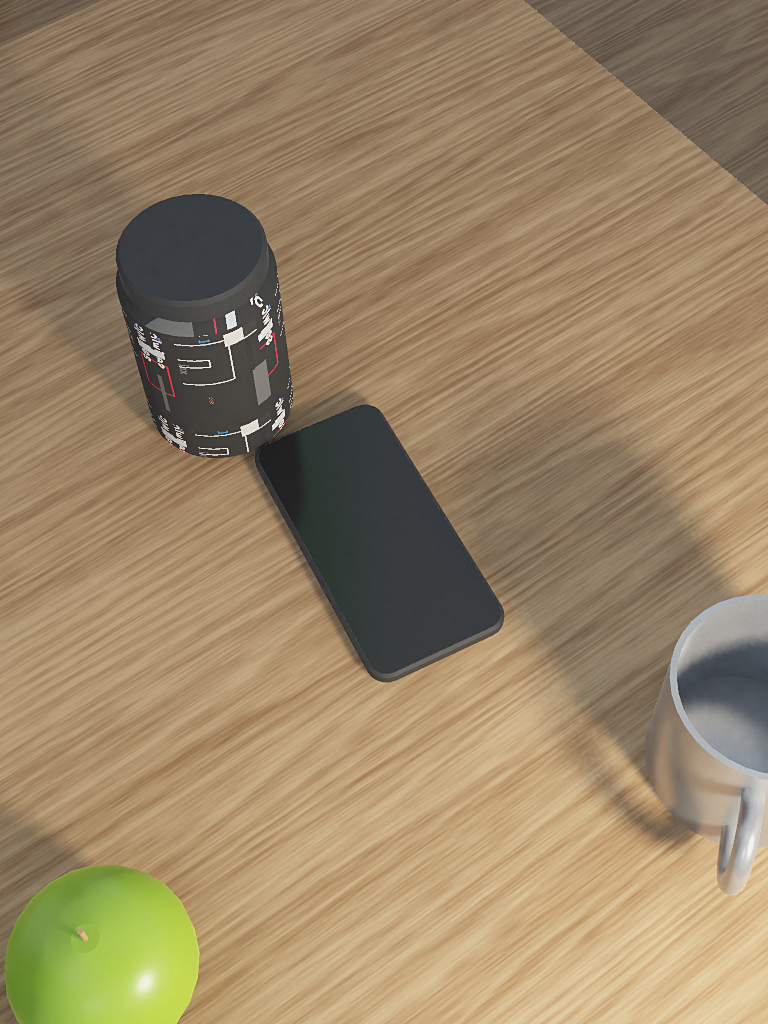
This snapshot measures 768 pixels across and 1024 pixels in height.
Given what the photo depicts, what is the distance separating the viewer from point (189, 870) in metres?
0.652

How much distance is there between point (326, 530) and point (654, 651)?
178 millimetres

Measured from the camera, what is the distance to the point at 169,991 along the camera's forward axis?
57.0 cm

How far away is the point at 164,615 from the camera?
28.47 inches

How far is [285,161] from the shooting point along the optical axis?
35.18 inches

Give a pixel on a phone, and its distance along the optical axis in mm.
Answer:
(378,543), 733 mm

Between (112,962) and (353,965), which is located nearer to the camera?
(112,962)

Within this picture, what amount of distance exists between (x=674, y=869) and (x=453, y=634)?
0.502ft

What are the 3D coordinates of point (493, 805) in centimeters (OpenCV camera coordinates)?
(5.1, 13.8, 66.5)

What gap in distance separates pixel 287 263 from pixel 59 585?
245mm

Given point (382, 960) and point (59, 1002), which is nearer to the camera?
point (59, 1002)

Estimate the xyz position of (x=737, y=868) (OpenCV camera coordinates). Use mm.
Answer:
(146, 147, 585)

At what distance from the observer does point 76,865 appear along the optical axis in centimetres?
65.4

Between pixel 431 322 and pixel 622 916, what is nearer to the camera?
pixel 622 916

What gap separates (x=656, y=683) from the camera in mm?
696

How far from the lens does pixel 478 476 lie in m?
0.764

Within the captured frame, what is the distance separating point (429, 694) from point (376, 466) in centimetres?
13.3

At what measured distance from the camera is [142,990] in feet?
1.842
